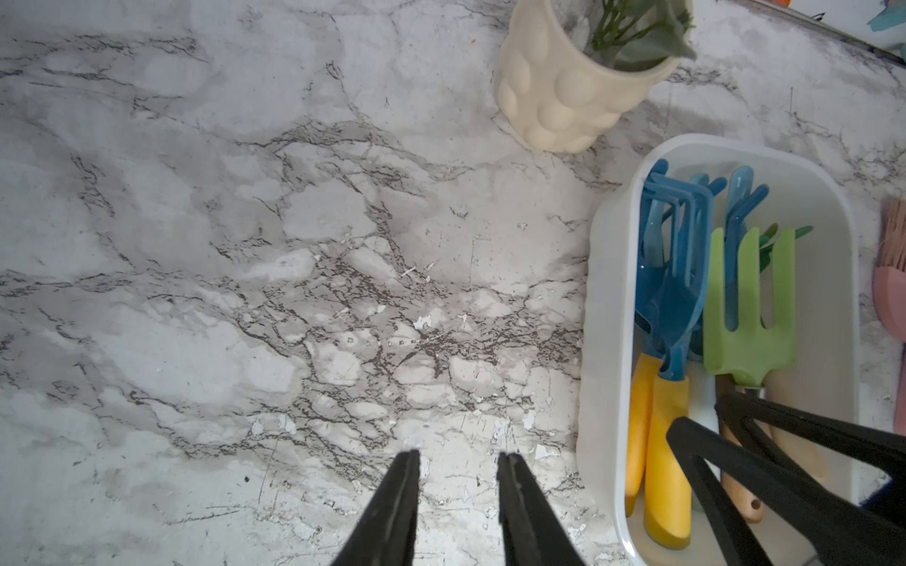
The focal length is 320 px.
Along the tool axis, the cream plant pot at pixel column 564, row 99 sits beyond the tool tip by 14.8 centimetres.
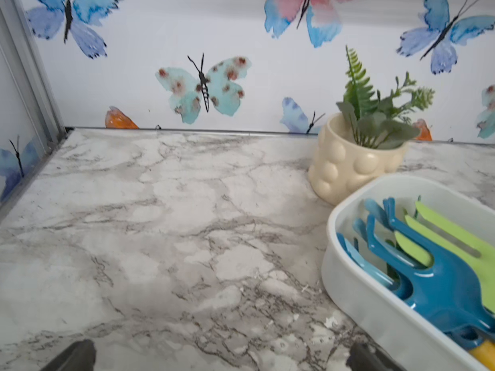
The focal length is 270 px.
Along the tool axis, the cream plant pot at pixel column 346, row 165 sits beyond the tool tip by 22.6 centimetres.
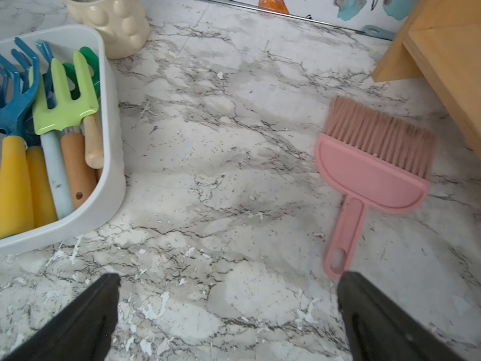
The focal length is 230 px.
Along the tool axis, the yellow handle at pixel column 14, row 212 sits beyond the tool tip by 9.8 centimetres.
